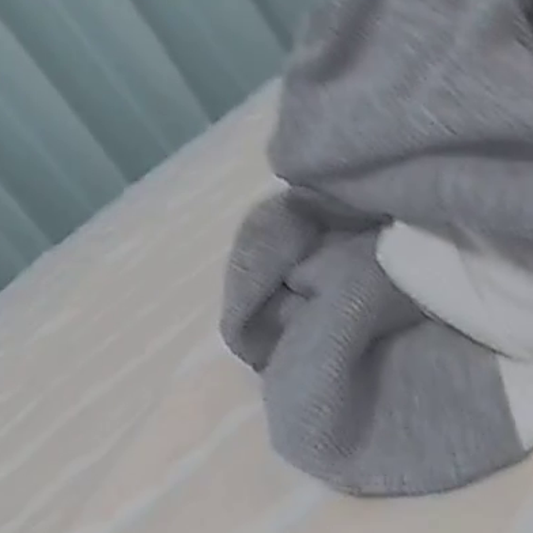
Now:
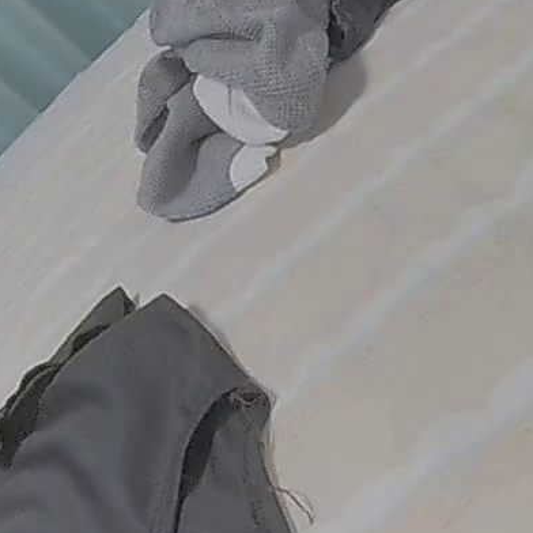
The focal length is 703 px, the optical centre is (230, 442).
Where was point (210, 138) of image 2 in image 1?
[409, 336]
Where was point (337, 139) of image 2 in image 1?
out of view
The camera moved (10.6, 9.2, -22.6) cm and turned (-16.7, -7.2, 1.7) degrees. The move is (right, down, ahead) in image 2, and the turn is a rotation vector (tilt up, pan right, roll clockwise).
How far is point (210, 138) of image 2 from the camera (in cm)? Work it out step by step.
Match in image 1: (409, 336)
Lens distortion: too large to triangulate
Estimated depth ≈ 45.0 cm
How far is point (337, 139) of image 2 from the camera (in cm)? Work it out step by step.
Match in image 1: out of view, so can't triangulate
Estimated depth ≈ 36.6 cm
